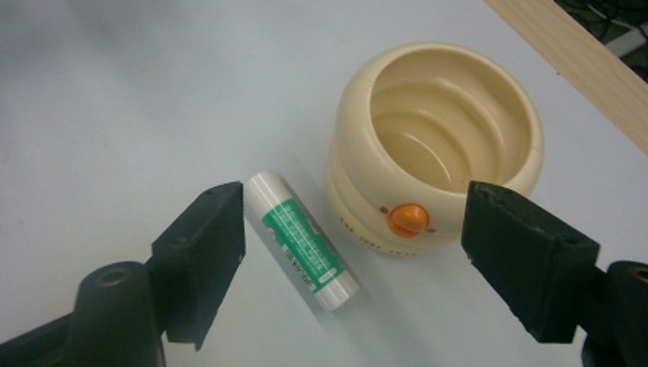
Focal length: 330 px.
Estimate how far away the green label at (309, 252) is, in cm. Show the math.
Real size ≈ 5.6 cm
Endpoints: (276, 206), (329, 281)
Size in the image = √((329 - 276)² + (281 - 206)²) = 92 px
Distance from the camera = focal length × real size / size in the image = 330 × 5.6 / 92 = 20.1 cm
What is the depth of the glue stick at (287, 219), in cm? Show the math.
Real size ≈ 9.4 cm
Endpoints: (256, 176), (345, 301)
Size in the image = √((345 - 256)² + (301 - 176)²) = 153 px
Distance from the camera = focal length × real size / size in the image = 330 × 9.4 / 153 = 20.3 cm
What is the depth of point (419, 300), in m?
0.220
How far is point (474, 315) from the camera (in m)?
0.219
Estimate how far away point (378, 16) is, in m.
0.306
